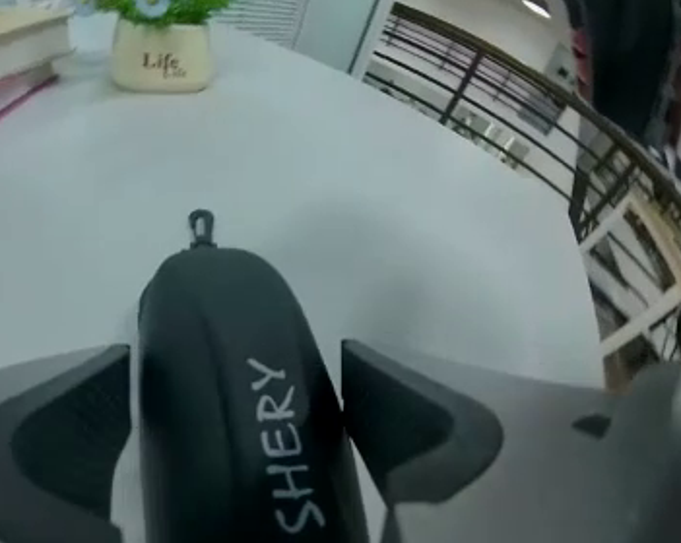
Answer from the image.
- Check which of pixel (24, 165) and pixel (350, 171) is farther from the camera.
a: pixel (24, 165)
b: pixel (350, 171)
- b
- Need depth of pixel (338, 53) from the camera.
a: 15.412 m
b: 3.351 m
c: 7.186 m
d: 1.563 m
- d
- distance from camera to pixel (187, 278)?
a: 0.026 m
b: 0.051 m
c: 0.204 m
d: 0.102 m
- d
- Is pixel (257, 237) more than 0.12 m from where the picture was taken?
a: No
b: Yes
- b
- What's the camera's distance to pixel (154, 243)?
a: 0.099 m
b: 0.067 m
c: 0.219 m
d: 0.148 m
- d
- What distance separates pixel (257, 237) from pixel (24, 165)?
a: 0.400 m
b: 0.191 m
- b
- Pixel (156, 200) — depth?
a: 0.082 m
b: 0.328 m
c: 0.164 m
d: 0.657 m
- c
